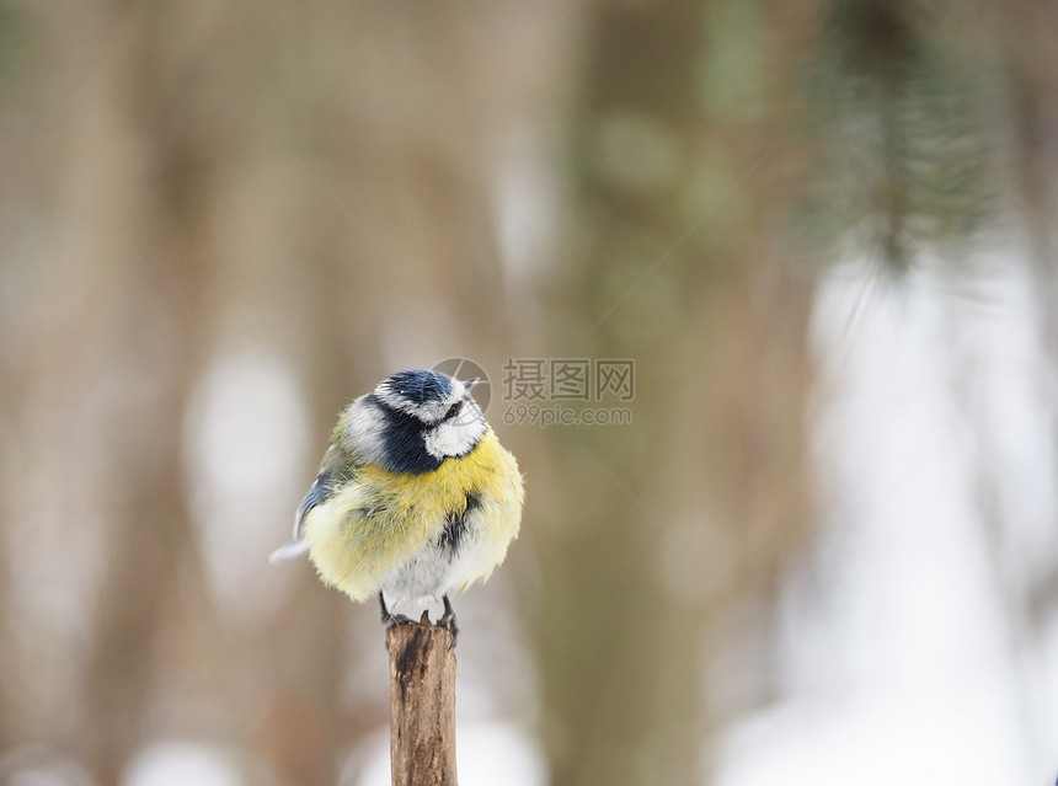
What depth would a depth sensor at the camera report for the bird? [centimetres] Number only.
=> 38.6
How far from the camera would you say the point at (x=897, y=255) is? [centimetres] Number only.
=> 38.5
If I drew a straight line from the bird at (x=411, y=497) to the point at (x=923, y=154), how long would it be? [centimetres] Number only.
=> 17.7
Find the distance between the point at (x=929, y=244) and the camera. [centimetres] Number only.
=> 39.3
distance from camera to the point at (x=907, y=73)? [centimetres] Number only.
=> 39.1
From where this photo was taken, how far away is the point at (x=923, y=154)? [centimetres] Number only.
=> 38.9
